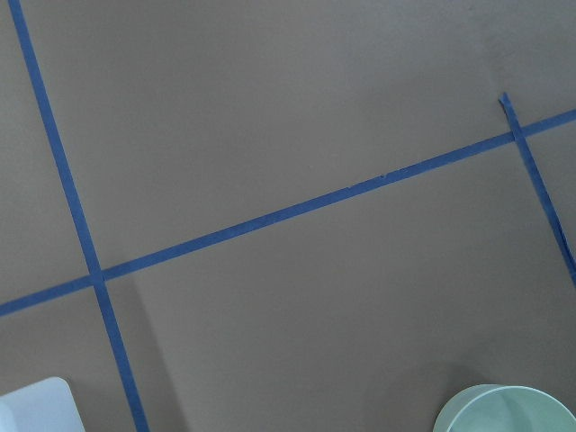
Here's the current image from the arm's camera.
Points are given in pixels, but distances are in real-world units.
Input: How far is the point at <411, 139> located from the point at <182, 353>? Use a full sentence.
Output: The estimated distance from the point at <182, 353> to the point at <411, 139> is 0.278 m.
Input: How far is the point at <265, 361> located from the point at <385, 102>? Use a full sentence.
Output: The estimated distance from the point at <385, 102> to the point at <265, 361> is 0.257 m.
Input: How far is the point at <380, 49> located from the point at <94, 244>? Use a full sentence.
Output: The estimated distance from the point at <94, 244> to the point at <380, 49> is 0.313 m.
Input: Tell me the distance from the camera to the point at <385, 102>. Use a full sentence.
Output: Along the camera's viewing axis, the point at <385, 102> is 0.388 m out.
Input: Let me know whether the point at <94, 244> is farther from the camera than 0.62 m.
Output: No.
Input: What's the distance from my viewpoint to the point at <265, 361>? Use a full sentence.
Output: Relative to the camera, the point at <265, 361> sits at a depth of 0.358 m.
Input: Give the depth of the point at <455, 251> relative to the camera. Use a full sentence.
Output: The distance from the camera to the point at <455, 251> is 0.376 m.
